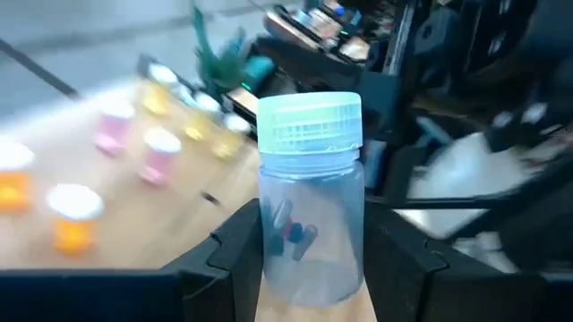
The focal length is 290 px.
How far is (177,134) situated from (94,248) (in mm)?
185

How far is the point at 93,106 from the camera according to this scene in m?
0.36

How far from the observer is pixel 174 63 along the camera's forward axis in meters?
2.33

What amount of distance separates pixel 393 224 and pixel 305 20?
188.2 cm

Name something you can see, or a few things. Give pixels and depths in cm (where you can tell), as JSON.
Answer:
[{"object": "clear medicine bottle", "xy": [312, 206]}, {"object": "white cap", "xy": [310, 121], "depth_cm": 8.5}]

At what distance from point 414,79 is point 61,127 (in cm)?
35.9

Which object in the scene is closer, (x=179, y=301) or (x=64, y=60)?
(x=179, y=301)

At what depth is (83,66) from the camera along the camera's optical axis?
5.956ft

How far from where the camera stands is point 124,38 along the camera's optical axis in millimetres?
2218

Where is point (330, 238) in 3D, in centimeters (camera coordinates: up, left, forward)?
(-2.3, -1.3, 9.0)

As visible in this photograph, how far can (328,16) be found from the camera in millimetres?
1933

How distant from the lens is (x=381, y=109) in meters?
0.17

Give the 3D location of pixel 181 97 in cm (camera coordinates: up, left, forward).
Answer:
(10.3, 16.8, 45.4)

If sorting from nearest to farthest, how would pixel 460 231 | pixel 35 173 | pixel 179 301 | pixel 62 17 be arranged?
pixel 179 301 → pixel 35 173 → pixel 460 231 → pixel 62 17

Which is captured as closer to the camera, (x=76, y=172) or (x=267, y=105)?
(x=267, y=105)

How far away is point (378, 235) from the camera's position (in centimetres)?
8.1

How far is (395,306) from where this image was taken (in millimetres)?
73

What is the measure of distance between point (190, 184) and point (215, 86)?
0.29 metres
